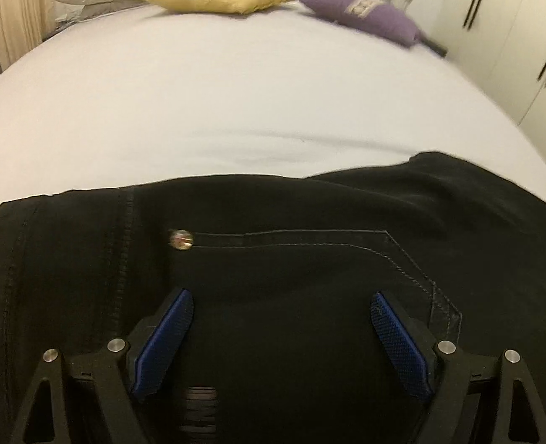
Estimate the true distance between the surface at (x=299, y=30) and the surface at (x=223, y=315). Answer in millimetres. 683 millimetres
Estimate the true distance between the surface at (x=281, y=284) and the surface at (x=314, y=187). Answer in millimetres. 78 millimetres
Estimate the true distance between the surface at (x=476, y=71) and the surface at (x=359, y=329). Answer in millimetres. 2213 millimetres
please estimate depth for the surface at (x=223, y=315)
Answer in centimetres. 13.2 centimetres
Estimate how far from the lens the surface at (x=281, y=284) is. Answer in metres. 0.147 metres
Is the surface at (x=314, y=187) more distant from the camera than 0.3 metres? no
